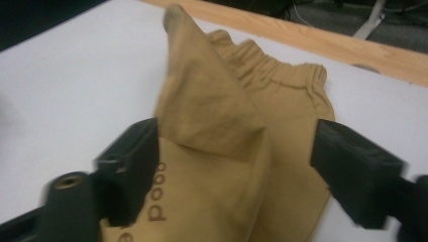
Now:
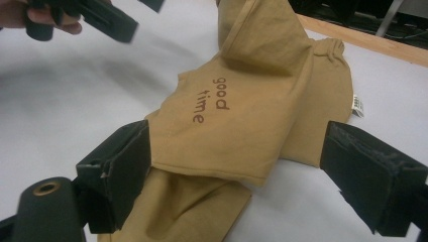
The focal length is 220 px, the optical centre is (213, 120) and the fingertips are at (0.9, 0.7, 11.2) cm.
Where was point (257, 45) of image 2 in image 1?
[192, 133]
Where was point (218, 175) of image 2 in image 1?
out of view
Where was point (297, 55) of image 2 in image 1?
[247, 140]
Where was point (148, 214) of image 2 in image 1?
out of view
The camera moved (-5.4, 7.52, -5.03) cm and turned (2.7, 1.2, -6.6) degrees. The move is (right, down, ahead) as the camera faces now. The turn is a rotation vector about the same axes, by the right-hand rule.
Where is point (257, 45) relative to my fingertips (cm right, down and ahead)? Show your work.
Match in image 1: (192, 133)
Lens distortion: small
With the camera's turn undone = (192, 133) rotated by (-2.7, -1.2, 6.6) degrees = (185, 141)
Disparity in y = 141 − 45 = 96 px
Pixels from centre = 141 − 120 = 21 px
Depth = (focal length × move down − pixels from centre × move ahead) ÷ disparity = (220 × 7.52 − 21 × (-5.03)) ÷ 96 = (1654.4 − (-105.63)) ÷ 96 = 1760.03 ÷ 96 = 18.3 cm
Right of the camera = (x − centre x) × depth ÷ focal length = (257 − 213) × 18.3 ÷ 220 = 3.7 cm
Down from the camera = (y − centre y) × depth ÷ focal length = (45 − 120) × 18.3 ÷ 220 = -6.2 cm
Offset = (right, down, depth) − fingertips = (3.7, -6.2, 18.3) − (0.9, 0.7, 11.2) = (2.8, -6.9, 7.1) cm
Would the fingertips close on that exact spot? no
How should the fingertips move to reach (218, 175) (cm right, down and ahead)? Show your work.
Match in image 1: out of view, so can't triangulate
Depth by eye ≈ 15.0 cm
Right of the camera = (x − centre x) × depth ÷ focal length = (218 − 213) × 15.0 ÷ 220 = 0.3 cm
Down from the camera = (y − centre y) × depth ÷ focal length = (175 − 120) × 15.0 ÷ 220 = 3.8 cm
Offset = (right, down, depth) − fingertips = (0.3, 3.8, 15.0) − (0.9, 0.7, 11.2) = (-0.6, 3.1, 3.8) cm
Would the fingertips close on that exact spot? no
